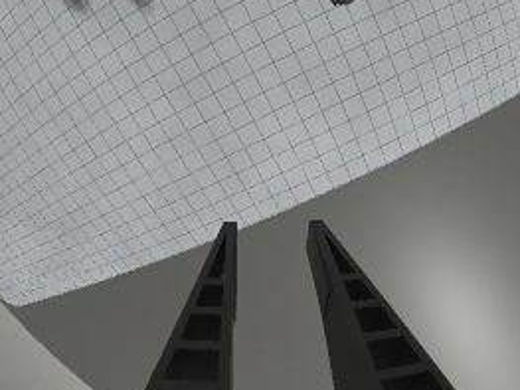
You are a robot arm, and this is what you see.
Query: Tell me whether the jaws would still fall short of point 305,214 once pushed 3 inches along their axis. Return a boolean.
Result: false
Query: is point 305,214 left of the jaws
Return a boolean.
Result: false
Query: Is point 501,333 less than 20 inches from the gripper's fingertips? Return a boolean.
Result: true
